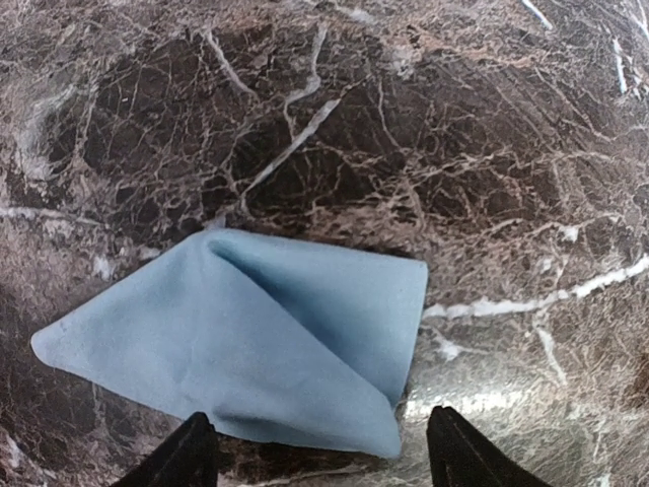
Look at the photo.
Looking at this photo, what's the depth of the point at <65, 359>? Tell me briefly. The point at <65, 359> lies at roughly 100 mm from the camera.
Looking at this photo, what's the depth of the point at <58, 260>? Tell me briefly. The point at <58, 260> lies at roughly 105 mm from the camera.
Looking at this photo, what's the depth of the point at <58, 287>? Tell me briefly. The point at <58, 287> lies at roughly 105 mm from the camera.
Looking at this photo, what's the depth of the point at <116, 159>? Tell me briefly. The point at <116, 159> lies at roughly 108 mm from the camera.
